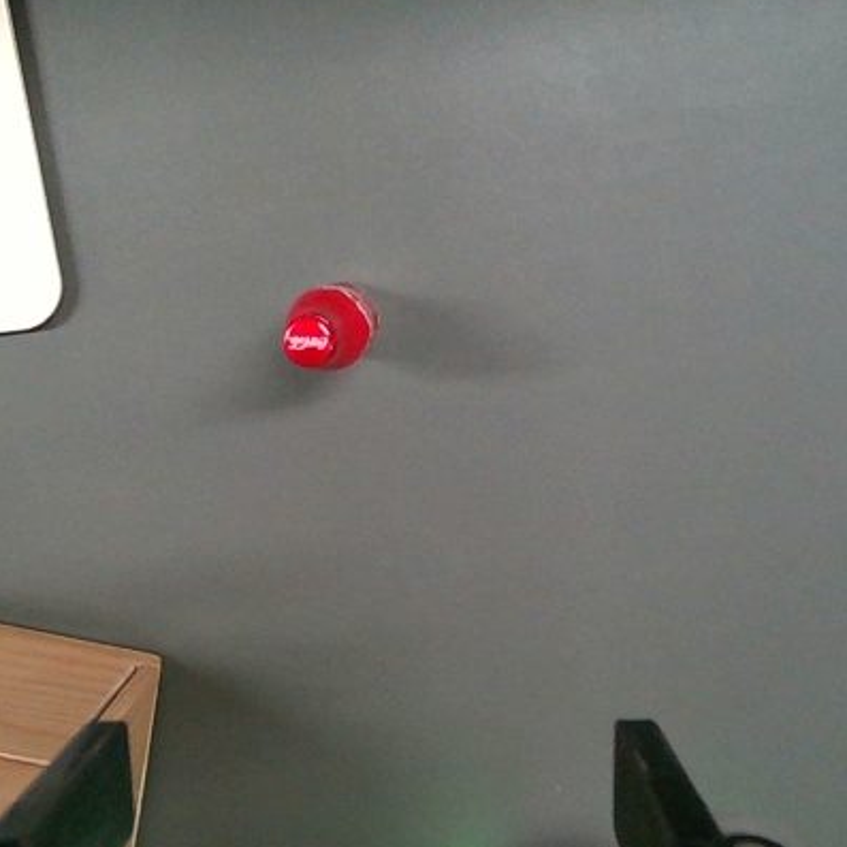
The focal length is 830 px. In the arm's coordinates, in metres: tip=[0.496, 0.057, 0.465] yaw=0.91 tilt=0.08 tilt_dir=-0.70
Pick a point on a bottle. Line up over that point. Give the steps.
Bottle: at (331, 323)
Where the gripper would land: (406, 394)
Error right in the image ~ -0.038 m
Error up in the image ~ 0.060 m
Image right, in the arm's axes = (cos(yaw), sin(yaw)) = (cos(0.91), sin(0.91)) = (0.614, 0.790)
Image up, in the arm's axes = (-sin(yaw), cos(yaw)) = (-0.790, 0.614)
Move = error right * image right + error up * image up = -0.038 * (0.614, 0.790) + 0.060 * (-0.790, 0.614) = (-0.071, 0.007) m
New position = tip + move = (0.496, 0.057) + (-0.071, 0.007) = (0.425, 0.064) m
Distance to move = sqrt((-0.071)**2 + 0.007**2) = 0.071 m
Lined up to begin with (within 0.02 m)? 0.071 >= 0.02, so no
